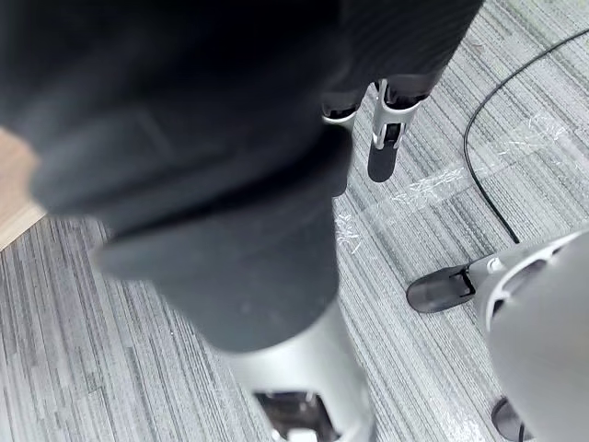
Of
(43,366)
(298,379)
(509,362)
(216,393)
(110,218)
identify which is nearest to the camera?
(110,218)

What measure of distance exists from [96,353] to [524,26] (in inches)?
49.42

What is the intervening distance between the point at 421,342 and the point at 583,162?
1.384 ft

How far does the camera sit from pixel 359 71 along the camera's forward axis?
2.38 inches

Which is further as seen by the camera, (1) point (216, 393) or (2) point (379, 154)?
(1) point (216, 393)

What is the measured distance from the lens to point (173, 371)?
0.67m

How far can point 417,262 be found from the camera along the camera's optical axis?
532 millimetres

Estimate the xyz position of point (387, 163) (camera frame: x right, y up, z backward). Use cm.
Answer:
(6.8, 4.6, -18.7)

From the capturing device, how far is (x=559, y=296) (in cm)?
14.2

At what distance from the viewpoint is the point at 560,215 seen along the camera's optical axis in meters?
0.47

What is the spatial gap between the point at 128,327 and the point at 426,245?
747 mm

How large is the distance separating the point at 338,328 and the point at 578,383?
108 mm

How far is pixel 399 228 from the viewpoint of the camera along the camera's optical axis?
1.809 feet

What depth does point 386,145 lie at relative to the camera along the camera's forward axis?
16.6cm

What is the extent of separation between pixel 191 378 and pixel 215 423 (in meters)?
0.11

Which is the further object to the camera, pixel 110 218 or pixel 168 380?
pixel 168 380

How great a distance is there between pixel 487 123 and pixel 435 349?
17.21 inches

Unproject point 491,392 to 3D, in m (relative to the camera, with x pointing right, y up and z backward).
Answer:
(0.347, -0.273, -0.467)

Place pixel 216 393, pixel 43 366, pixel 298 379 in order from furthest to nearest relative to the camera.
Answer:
1. pixel 43 366
2. pixel 216 393
3. pixel 298 379

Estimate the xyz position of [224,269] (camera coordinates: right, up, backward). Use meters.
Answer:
(-0.014, -0.008, -0.060)

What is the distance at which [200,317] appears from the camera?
9.7 cm

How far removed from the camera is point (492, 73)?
543mm
